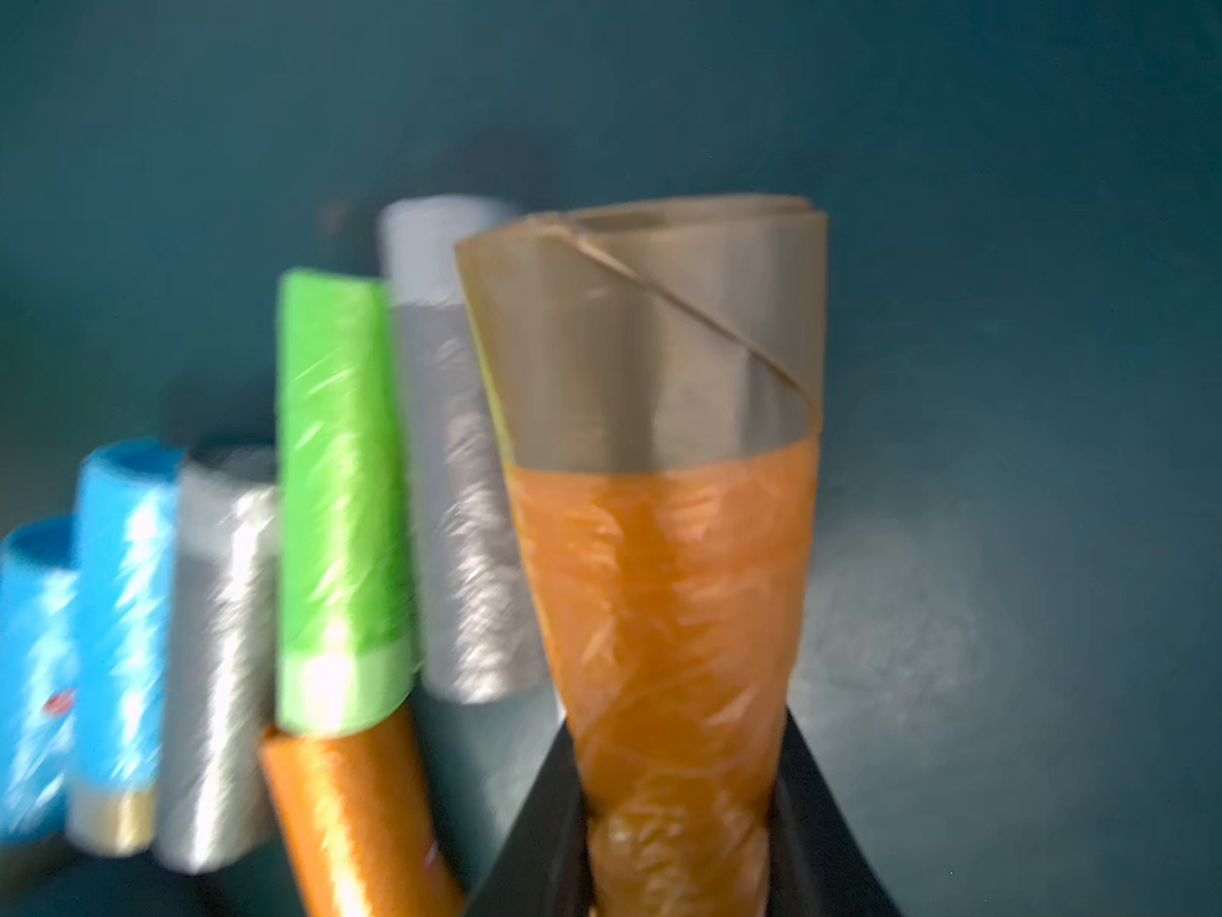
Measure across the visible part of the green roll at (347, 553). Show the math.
Actual size: about 14.5 cm
Edges: (347, 734), (348, 277)
Size in the image = sqrt((348 - 347)^2 + (734 - 277)^2) = 457 px
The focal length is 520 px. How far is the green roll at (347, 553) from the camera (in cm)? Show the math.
Depth = focal length * actual size / size in the image = 520 * 14.5 / 457 = 16.5 cm
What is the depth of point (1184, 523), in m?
0.154
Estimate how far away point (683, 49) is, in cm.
17.3
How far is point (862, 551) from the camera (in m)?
0.175
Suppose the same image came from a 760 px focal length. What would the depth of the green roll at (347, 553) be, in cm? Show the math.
Depth = focal length * actual size / size in the image = 760 * 14.5 / 457 = 24.1 cm
